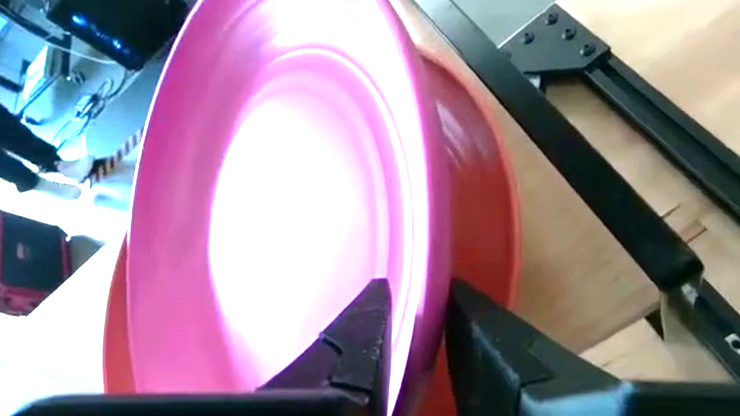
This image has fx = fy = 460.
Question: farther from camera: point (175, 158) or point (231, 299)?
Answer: point (175, 158)

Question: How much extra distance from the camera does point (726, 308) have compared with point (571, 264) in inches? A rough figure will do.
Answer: 3

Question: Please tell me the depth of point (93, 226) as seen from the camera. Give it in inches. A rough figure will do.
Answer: 94

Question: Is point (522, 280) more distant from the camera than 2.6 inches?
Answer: Yes

